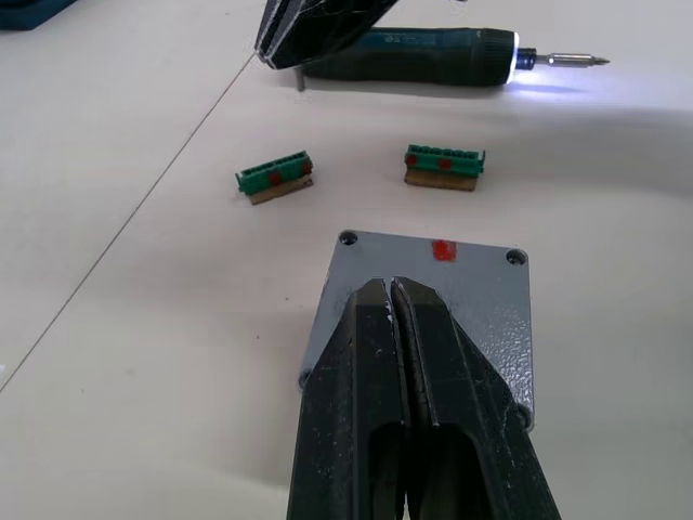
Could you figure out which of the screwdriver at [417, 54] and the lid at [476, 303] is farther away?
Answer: The screwdriver.
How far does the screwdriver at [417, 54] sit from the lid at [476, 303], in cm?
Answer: About 22.0 cm.
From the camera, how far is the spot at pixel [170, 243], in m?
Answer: About 0.238 m.
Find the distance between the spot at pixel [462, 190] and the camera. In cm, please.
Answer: About 24.5 cm.
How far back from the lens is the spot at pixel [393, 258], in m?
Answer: About 0.150 m.
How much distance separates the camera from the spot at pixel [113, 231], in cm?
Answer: About 24.9 cm.
